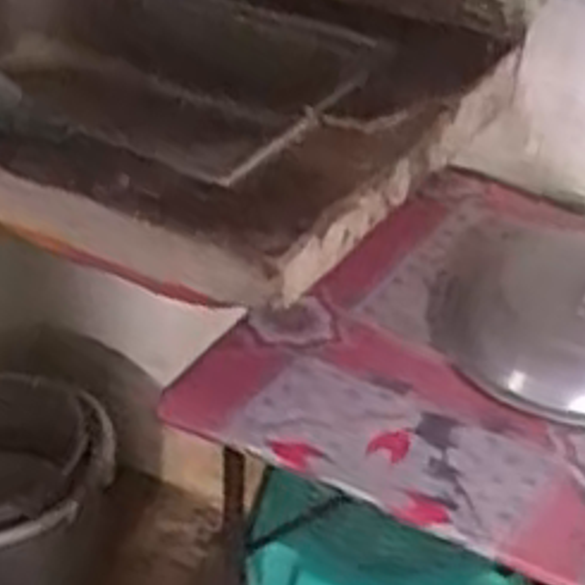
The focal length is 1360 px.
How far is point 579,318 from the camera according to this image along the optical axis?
4.466 ft

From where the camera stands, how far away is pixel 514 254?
1.415m

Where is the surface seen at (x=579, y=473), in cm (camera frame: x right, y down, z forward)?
(25.2, 16.0, 118.2)

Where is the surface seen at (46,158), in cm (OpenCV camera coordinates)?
(-21.5, -11.7, 120.9)

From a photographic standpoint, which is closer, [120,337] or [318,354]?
[318,354]

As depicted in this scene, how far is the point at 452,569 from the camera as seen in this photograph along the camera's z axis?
4.852 ft

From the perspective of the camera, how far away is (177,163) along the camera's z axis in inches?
49.50

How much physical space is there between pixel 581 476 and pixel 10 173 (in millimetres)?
574

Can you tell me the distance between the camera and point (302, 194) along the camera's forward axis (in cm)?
120.3

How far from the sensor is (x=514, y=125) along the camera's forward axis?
4.888ft

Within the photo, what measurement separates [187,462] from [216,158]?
0.917 m

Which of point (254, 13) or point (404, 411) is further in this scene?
point (254, 13)

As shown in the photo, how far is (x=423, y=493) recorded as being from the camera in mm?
1128

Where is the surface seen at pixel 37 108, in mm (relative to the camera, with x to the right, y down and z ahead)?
(-237, -170, 1283)

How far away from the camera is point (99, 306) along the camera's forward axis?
1967mm

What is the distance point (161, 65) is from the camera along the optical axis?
158.0 cm

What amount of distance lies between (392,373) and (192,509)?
896mm

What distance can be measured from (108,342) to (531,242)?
0.810m

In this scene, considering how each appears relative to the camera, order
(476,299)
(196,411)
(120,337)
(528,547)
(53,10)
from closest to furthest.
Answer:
(528,547)
(196,411)
(476,299)
(53,10)
(120,337)

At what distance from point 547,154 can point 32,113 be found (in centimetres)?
57.5

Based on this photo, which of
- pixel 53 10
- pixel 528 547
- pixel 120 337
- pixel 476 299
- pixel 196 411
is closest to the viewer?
pixel 528 547

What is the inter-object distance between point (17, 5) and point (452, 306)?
0.685m

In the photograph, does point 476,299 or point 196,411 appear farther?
point 476,299
